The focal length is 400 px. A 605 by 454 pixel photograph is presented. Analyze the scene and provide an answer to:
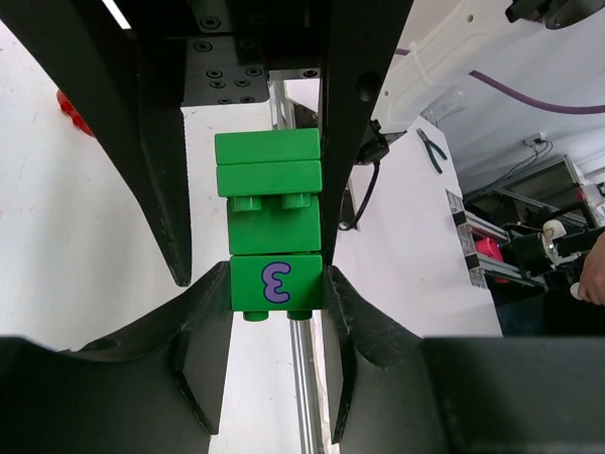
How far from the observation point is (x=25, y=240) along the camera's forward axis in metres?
0.309

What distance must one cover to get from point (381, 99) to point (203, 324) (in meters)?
0.435

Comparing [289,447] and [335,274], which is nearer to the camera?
[335,274]

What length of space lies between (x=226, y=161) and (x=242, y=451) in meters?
0.343

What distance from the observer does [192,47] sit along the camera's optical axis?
0.132 meters

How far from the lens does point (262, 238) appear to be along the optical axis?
0.133 meters

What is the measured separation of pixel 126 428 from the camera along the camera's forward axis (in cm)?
5.8

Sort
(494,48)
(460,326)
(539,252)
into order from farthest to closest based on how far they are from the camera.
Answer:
(539,252) > (460,326) > (494,48)

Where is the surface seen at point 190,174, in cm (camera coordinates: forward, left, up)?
(44.8, 12.8, 6.0)

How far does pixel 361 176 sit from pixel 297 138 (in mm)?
595

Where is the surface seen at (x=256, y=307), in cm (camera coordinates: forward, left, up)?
(13.6, 1.6, -2.7)

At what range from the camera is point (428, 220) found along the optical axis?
833mm

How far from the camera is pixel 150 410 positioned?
0.062 metres

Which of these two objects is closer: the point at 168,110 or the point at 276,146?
the point at 276,146

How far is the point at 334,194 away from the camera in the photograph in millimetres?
136

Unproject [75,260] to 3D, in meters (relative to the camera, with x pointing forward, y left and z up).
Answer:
(0.329, 0.193, -0.029)

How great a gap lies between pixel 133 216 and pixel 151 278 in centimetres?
6.4

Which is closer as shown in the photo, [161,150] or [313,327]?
[161,150]

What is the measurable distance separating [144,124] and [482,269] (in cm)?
89.8

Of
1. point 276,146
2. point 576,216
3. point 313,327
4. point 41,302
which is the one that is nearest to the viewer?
point 276,146

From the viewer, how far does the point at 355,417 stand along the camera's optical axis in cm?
6.7

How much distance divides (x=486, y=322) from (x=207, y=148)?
2.279 feet

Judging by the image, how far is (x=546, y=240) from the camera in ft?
3.474
